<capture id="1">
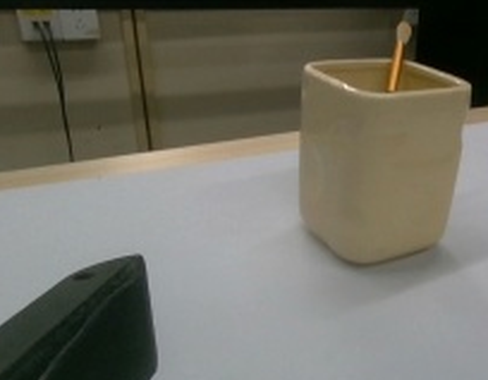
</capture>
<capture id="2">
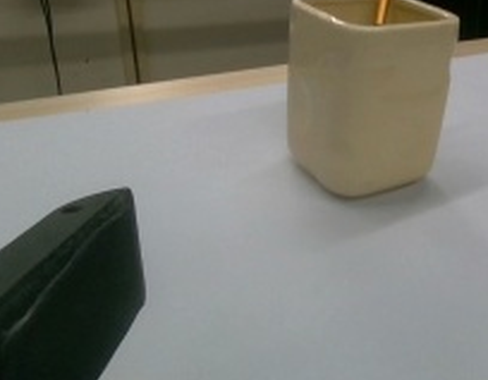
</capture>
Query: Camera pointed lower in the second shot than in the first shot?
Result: yes
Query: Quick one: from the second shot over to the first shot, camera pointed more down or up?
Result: up
